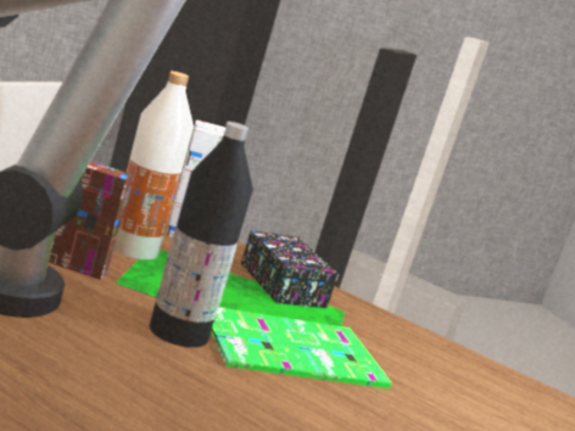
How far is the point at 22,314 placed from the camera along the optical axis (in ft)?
3.929

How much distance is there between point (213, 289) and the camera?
1254 mm

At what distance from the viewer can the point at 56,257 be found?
1397 mm

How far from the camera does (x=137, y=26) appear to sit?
1.105m

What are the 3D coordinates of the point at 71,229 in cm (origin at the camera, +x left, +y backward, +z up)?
(32.9, -138.3, -2.2)

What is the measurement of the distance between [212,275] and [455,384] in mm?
438

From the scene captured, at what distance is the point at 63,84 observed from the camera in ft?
3.771

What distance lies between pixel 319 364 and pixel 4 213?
48.9 centimetres

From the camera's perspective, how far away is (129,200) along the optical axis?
1.504 m

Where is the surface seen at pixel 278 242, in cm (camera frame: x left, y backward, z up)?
(1.7, -161.3, -4.8)

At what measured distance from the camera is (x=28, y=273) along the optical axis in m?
1.211

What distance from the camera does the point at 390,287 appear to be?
112.21 inches

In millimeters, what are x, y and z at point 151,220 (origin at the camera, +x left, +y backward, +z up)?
(225, -1512, -9)

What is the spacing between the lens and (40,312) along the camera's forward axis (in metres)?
1.214
